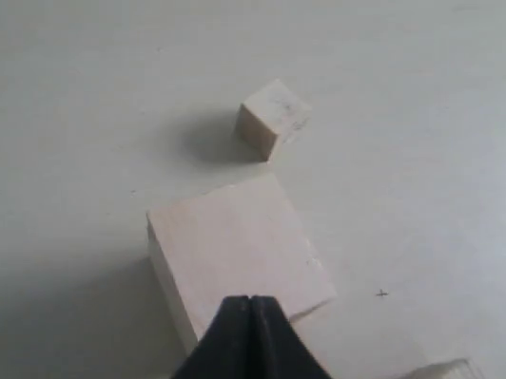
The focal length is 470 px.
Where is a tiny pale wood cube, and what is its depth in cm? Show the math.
Pixel: (273, 114)
Edge pixels: (248, 142), (293, 93)
Apparent span = √((293 − 248)² + (142 − 93)²) = 67 px
True span ≈ 5.1 cm
Distance = focal length × true span ÷ apparent span = 470 × 5.1 ÷ 67 = 35.8 cm
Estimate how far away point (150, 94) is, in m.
0.38
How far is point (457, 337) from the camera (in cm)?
34.1
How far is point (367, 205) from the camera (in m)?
0.38
